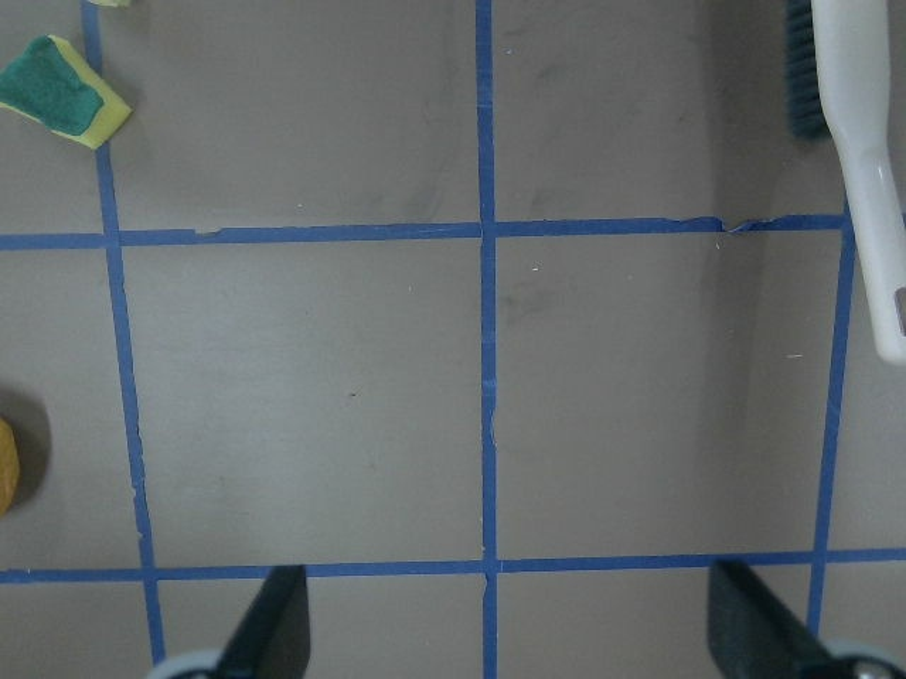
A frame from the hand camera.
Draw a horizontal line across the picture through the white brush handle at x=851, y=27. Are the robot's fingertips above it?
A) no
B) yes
A)
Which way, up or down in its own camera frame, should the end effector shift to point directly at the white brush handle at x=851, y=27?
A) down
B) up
B)
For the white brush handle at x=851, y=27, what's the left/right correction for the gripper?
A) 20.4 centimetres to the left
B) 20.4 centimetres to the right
B)
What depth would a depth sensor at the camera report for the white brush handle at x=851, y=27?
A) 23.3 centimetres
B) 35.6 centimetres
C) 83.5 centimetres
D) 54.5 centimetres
B)
